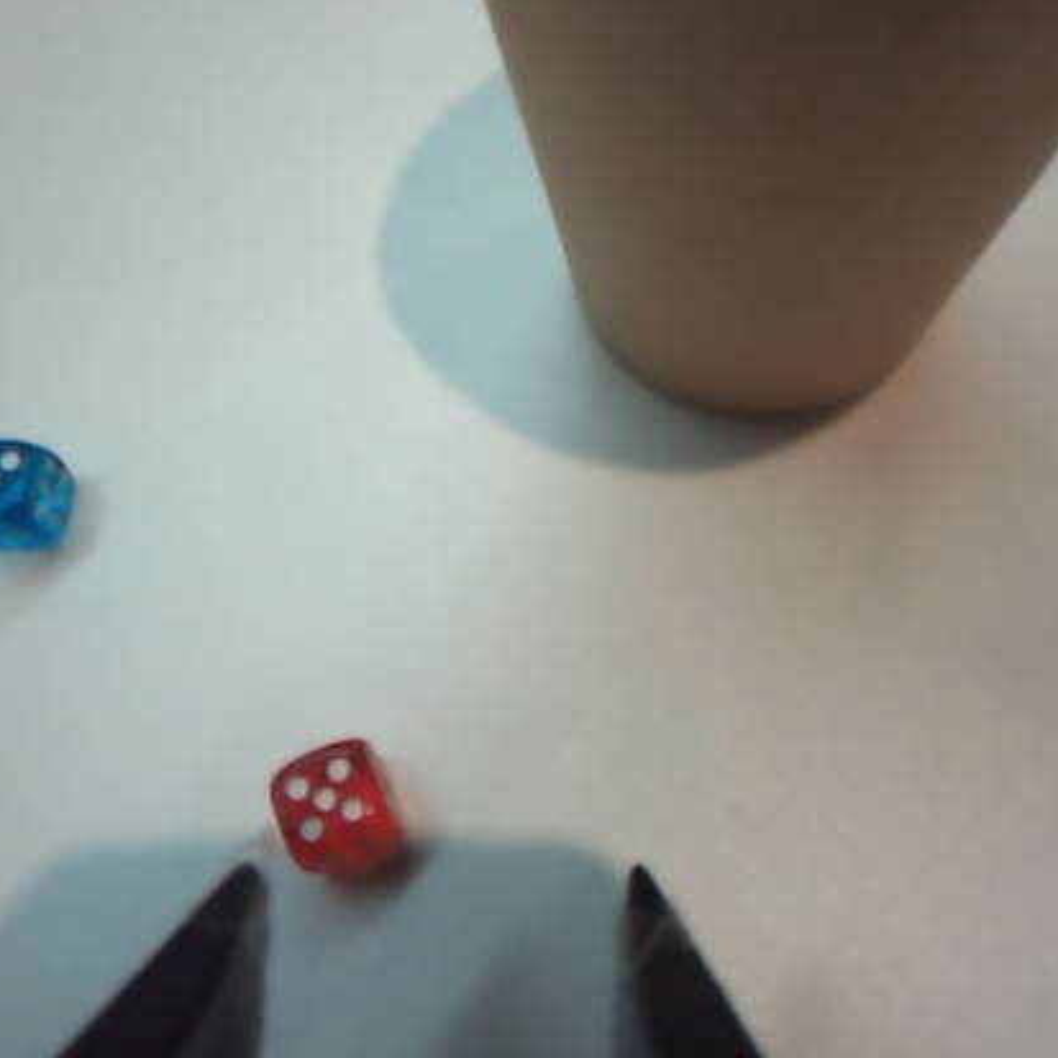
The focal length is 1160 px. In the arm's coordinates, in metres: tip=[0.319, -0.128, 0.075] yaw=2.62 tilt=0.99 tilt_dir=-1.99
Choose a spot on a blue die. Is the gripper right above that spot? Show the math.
Blue die: pixel (8, 493)
Spot straight below the gripper: (525, 952)
Gap right in the image ≈ -0.064 m
Gap up in the image ≈ 0.051 m
Image right, in the arm's axes = (cos(yaw), sin(yaw)) = (cos(2.62), sin(2.62)) = (-0.867, 0.498)
Image up, in the arm's axes = (-sin(yaw), cos(yaw)) = (-0.498, -0.867)
Move = gap right × image right + gap up × image up = -0.064 × (-0.867, 0.498) + 0.051 × (-0.498, -0.867) = (0.030, -0.076) m
New position = tip + move = (0.319, -0.128) + (0.030, -0.076) = (0.349, -0.204) m
Length of the move = √(0.030² + (-0.076)²) = 0.082 m
Lined up (within 0.02 m)? 0.082 ≥ 0.02, so no
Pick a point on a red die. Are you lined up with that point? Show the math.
Red die: pixel (334, 803)
Spot straight below the gripper: (525, 952)
Gap right in the image ≈ -0.020 m
Gap up in the image ≈ 0.014 m
Image right, in the arm's axes = (cos(yaw), sin(yaw)) = (cos(2.62), sin(2.62)) = (-0.867, 0.498)
Image up, in the arm's axes = (-sin(yaw), cos(yaw)) = (-0.498, -0.867)
Move = gap right × image right + gap up × image up = -0.020 × (-0.867, 0.498) + 0.014 × (-0.498, -0.867) = (0.010, -0.022) m
New position = tip + move = (0.319, -0.128) + (0.010, -0.022) = (0.329, -0.150) m
Length of the move = √(0.010² + (-0.022)²) = 0.024 m
Lined up (within 0.02 m)? 0.024 ≥ 0.02, so no
